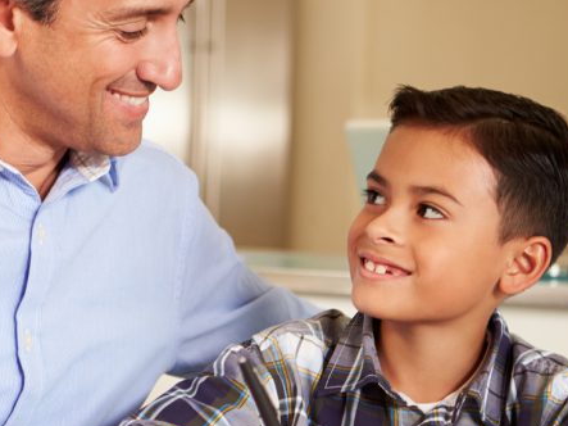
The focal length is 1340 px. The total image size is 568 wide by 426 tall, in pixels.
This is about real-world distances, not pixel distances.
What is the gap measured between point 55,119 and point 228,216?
150 inches

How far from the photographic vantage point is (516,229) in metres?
1.38

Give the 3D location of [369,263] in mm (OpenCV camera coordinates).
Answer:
(84, 50, 1330)

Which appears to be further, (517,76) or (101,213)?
(517,76)

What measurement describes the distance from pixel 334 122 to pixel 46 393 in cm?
441

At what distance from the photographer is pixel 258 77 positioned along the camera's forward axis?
202 inches

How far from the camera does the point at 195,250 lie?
4.84ft

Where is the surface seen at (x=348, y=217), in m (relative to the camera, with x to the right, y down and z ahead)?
(0.27, 0.02, 5.62)

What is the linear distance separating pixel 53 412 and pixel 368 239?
0.35 m

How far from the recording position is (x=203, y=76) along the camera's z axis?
15.7 ft

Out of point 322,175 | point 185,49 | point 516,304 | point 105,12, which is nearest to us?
point 105,12

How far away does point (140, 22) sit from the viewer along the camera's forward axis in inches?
49.7

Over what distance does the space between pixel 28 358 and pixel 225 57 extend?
3.71 meters

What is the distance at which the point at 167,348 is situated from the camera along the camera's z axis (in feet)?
4.62

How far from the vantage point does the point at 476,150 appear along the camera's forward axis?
4.42 ft

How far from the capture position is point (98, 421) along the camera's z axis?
4.35ft

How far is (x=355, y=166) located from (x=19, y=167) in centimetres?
98

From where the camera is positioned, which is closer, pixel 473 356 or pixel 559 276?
pixel 473 356

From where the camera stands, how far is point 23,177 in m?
1.28

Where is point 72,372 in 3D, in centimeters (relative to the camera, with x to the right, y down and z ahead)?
(-21, 16, 129)

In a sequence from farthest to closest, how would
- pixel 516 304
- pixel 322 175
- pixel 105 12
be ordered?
pixel 322 175, pixel 516 304, pixel 105 12

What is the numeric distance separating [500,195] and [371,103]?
4.28 meters
